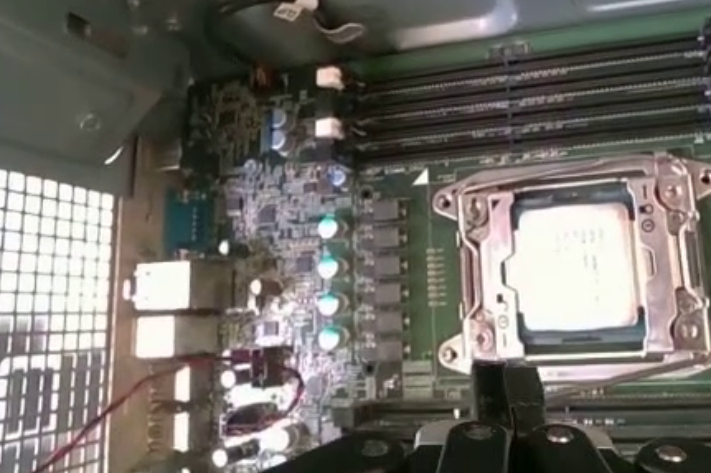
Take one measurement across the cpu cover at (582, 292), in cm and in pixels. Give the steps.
Physical size: about 7.6 cm
Endpoints: (568, 162), (593, 383)
Apparent size = sqrt((593 - 568)^2 + (383 - 162)^2) = 222 px
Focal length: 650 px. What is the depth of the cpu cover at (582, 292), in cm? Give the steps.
Distance from the camera = focal length * physical size / apparent size = 650 * 7.6 / 222 = 22.3 cm
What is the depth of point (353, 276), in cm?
25.0
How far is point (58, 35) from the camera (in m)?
0.187
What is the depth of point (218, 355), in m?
0.255
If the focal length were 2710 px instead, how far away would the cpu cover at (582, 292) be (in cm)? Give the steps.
Distance from the camera = focal length * physical size / apparent size = 2710 * 7.6 / 222 = 92.8 cm
